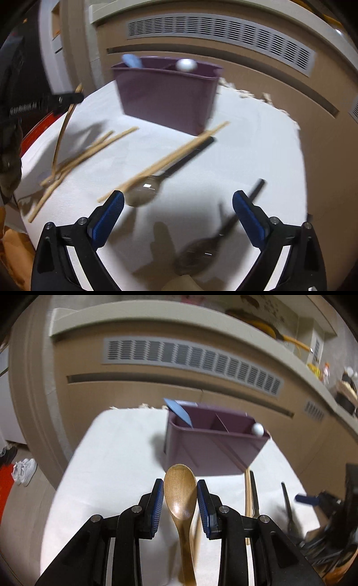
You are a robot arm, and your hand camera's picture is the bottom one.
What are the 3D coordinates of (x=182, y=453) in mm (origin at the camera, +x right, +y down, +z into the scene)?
(4, 11, 204)

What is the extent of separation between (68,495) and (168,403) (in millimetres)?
222

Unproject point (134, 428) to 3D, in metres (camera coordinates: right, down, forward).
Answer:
(-0.109, -0.044, 0.324)

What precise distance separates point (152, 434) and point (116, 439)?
0.282ft

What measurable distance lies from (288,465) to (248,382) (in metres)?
0.290

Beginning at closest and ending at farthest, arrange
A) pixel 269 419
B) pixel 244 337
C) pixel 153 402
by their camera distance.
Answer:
pixel 244 337 < pixel 153 402 < pixel 269 419

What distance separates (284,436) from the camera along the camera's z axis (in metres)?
0.509

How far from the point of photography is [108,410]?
36.6 centimetres

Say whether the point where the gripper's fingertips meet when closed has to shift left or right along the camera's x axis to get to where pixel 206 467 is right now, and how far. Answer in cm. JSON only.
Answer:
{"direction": "right", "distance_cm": 4.7}

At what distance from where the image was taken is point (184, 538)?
0.314ft

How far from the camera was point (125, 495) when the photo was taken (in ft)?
0.629

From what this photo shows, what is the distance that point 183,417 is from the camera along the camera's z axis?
0.674ft

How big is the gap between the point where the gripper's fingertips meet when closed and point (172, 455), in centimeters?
8.1

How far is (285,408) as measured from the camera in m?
0.418

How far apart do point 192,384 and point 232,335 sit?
187 millimetres

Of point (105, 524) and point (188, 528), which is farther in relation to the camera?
point (188, 528)

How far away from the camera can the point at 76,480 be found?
185 millimetres

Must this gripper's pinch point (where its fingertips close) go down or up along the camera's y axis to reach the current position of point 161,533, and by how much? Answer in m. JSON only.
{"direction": "down", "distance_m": 0.085}

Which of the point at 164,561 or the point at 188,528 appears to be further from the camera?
the point at 164,561

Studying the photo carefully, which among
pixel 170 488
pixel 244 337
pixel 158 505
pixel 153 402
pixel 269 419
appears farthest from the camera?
pixel 269 419

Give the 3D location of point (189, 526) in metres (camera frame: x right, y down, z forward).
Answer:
(0.008, 0.068, 0.102)

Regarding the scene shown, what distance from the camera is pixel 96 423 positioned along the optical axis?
312 mm

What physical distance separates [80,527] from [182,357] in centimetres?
41.6

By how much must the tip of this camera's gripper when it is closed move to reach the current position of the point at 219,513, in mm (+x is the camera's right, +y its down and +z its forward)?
(25, 6, -56)

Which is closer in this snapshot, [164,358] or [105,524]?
[105,524]

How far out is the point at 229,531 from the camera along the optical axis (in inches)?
2.27
